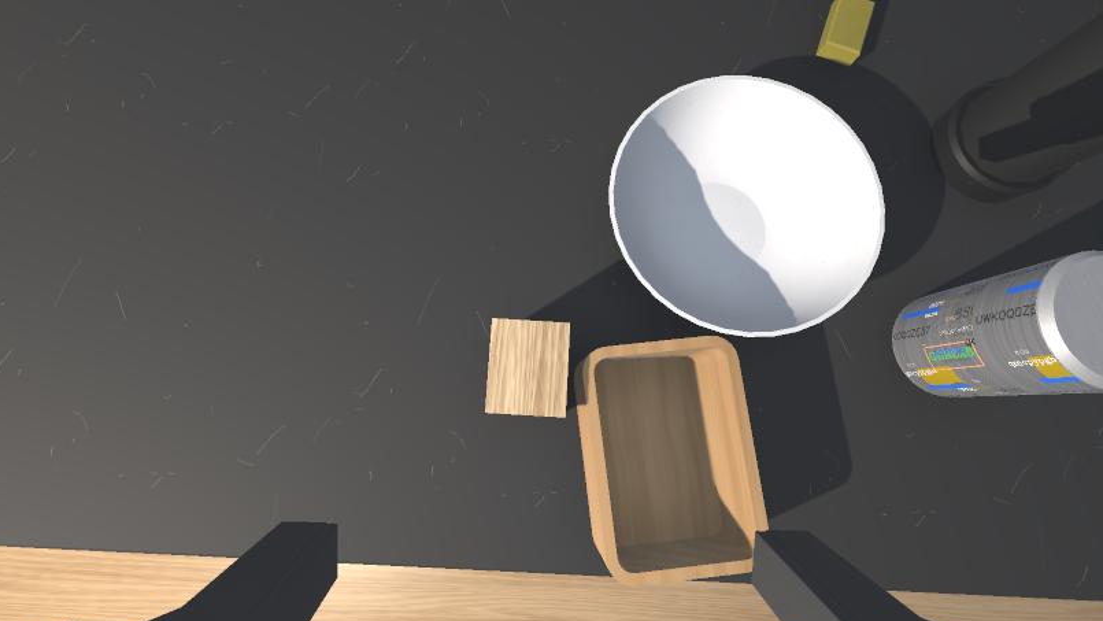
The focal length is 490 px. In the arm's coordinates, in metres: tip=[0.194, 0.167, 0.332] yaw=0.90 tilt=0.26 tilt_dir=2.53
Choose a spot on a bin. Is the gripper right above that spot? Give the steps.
Bin: at (669, 459)
Where the gripper would land: (532, 453)
Offset right in the image ≈ 0.094 m
Offset up in the image ≈ -0.002 m
Image right, in the arm's axes = (cos(yaw), sin(yaw)) = (cos(0.90), sin(0.90)) = (0.622, 0.783)
Image up, in the arm's axes = (-sin(yaw), cos(yaw)) = (-0.783, 0.622)
Move = offset right · image right + offset up · image up = 0.094 · (0.622, 0.783) + (-0.002) · (-0.783, 0.622) = (0.060, 0.072) m
Target = tip + move = (0.194, 0.167) + (0.060, 0.072) = (0.254, 0.239) m
Distance to move = √(0.060² + 0.072²) = 0.094 m
Lined up (within 0.02 m)? 0.094 ≥ 0.02, so no
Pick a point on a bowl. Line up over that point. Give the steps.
Bowl: at (747, 206)
Where the gripper would land: (532, 453)
Offset right in the image ≈ 0.157 m
Offset up in the image ≈ 0.185 m
Image right, in the arm's axes = (cos(yaw), sin(yaw)) = (cos(0.90), sin(0.90)) = (0.622, 0.783)
Image up, in the arm's axes = (-sin(yaw), cos(yaw)) = (-0.783, 0.622)
Move = offset right · image right + offset up · image up = 0.157 · (0.622, 0.783) + 0.185 · (-0.783, 0.622) = (-0.047, 0.238) m
Target = tip + move = (0.194, 0.167) + (-0.047, 0.238) = (0.147, 0.405) m
Distance to move = √((-0.047)² + 0.238²) = 0.243 m
Lined up to begin with (within 0.02 m)? 0.243 ≥ 0.02, so no
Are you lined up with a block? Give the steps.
Block: at (528, 368)
Where the gripper would land: (532, 453)
Offset right in the image ≈ -0.004 m
Offset up in the image ≈ 0.054 m
Image right, in the arm's axes = (cos(yaw), sin(yaw)) = (cos(0.90), sin(0.90)) = (0.622, 0.783)
Image up, in the arm's axes = (-sin(yaw), cos(yaw)) = (-0.783, 0.622)
Move = offset right · image right + offset up · image up = -0.004 · (0.622, 0.783) + 0.054 · (-0.783, 0.622) = (-0.045, 0.030) m
Target = tip + move = (0.194, 0.167) + (-0.045, 0.030) = (0.149, 0.197) m
Distance to move = √((-0.045)² + 0.030²) = 0.054 m
Lined up (within 0.02 m)? 0.054 ≥ 0.02, so no
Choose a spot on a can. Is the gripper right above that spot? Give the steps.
Can: at (1015, 332)
Where the gripper would land: (532, 453)
Offset right in the image ≈ 0.257 m
Offset up in the image ≈ 0.078 m
Image right, in the arm's axes = (cos(yaw), sin(yaw)) = (cos(0.90), sin(0.90)) = (0.622, 0.783)
Image up, in the arm's axes = (-sin(yaw), cos(yaw)) = (-0.783, 0.622)
Move = offset right · image right + offset up · image up = 0.257 · (0.622, 0.783) + 0.078 · (-0.783, 0.622) = (0.099, 0.250) m
Target = tip + move = (0.194, 0.167) + (0.099, 0.250) = (0.293, 0.417) m
Distance to move = √(0.099² + 0.250²) = 0.269 m
Lined up (within 0.02 m)? 0.269 ≥ 0.02, so no
